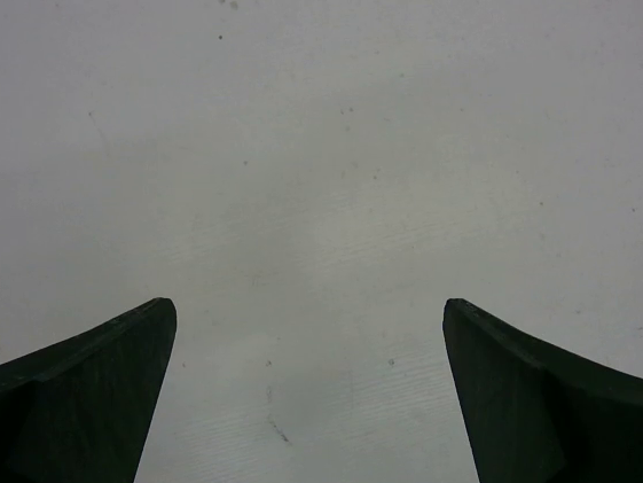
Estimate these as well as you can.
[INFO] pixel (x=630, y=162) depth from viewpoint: 37.5 centimeters
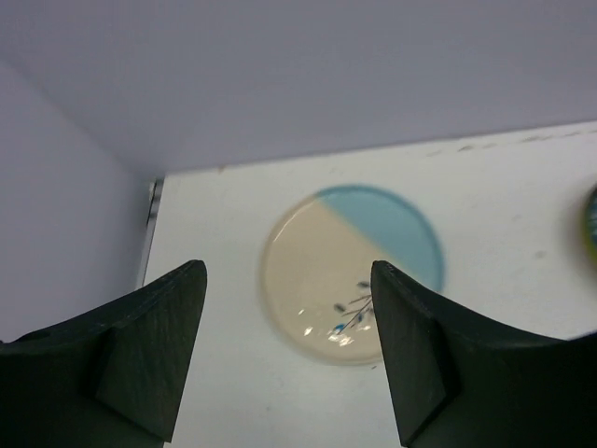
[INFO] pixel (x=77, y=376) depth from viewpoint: 6.6 centimeters
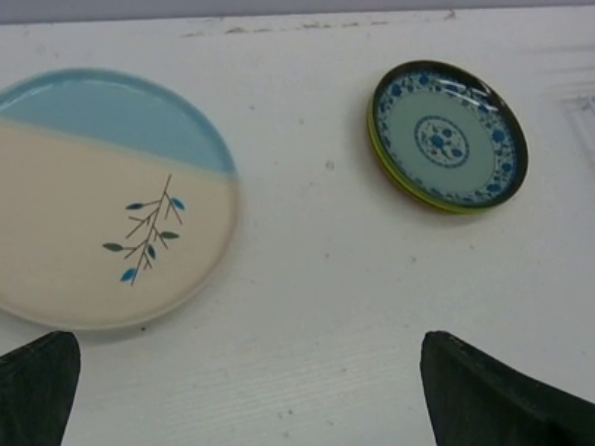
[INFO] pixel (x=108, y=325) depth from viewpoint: 37.5 centimeters
